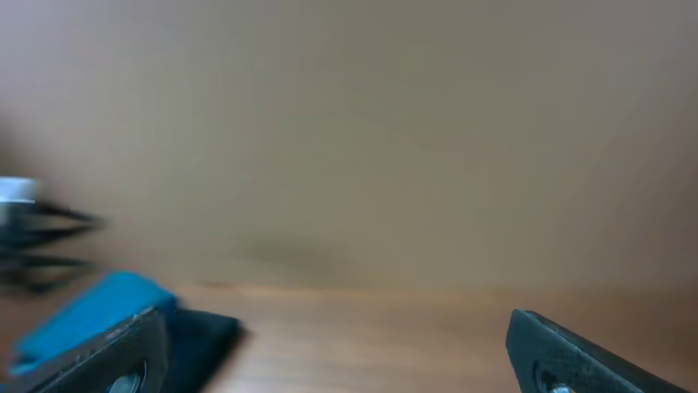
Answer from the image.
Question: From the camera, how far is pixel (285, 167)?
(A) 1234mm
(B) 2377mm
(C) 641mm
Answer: (C) 641mm

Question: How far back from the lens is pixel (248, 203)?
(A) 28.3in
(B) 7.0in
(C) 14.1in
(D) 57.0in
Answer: (A) 28.3in

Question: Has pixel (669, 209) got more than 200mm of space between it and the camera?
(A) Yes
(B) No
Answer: (A) Yes

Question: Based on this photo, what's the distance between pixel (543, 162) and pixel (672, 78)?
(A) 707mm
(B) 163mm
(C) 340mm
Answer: (B) 163mm

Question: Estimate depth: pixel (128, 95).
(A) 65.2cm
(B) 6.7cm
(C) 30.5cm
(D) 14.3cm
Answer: (A) 65.2cm

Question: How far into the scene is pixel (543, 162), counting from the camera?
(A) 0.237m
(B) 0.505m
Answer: (B) 0.505m

